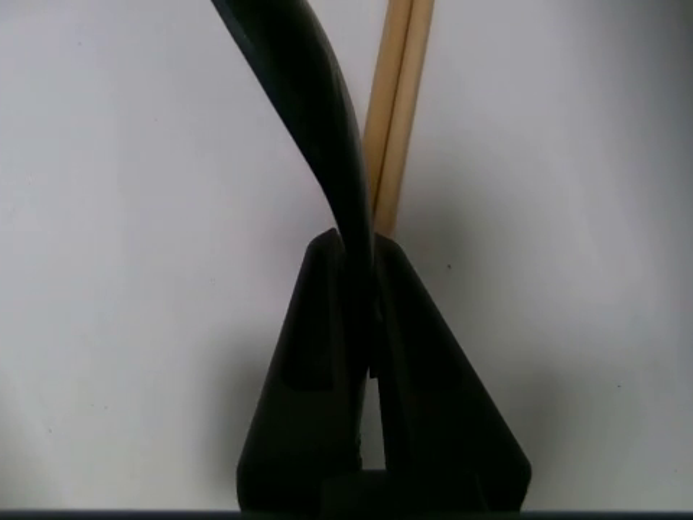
Q1. How far away from the viewer does the drawer at (x=80, y=217) sit?
A1. 0.130 meters

Q2. The point at (x=83, y=123) — depth?
A2. 0.127 meters

Q3. How far from the camera would you say the point at (x=687, y=273) is?
A3. 0.132 meters

Q4. Would you say the point at (x=529, y=185) lies more than 0.33 meters from where the camera is? Yes or no?
A4. no

Q5. Work out how far the point at (x=456, y=249) is from the camera's viewpoint.
A5. 0.134 meters

